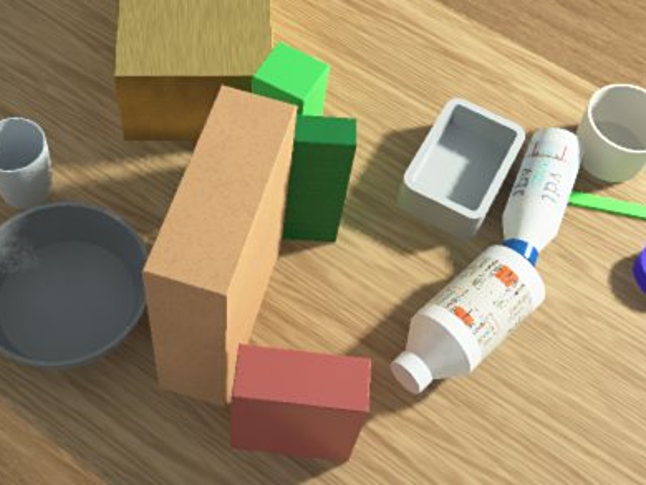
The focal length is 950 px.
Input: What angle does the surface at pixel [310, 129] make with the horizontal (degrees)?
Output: 0°
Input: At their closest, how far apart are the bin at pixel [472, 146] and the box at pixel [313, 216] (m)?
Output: 0.057 m
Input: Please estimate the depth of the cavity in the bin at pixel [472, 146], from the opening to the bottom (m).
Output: 0.030 m
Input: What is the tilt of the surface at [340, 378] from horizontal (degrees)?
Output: 0°
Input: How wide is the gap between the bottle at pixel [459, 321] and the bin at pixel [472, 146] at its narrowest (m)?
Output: 0.027 m
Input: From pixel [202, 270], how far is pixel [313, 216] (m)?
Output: 0.218 m
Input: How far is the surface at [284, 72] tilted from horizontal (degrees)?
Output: 0°
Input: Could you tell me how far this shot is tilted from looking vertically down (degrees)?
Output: 29°
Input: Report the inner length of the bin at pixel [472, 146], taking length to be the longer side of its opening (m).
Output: 0.095 m
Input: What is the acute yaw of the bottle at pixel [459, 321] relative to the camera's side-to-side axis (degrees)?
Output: 44°
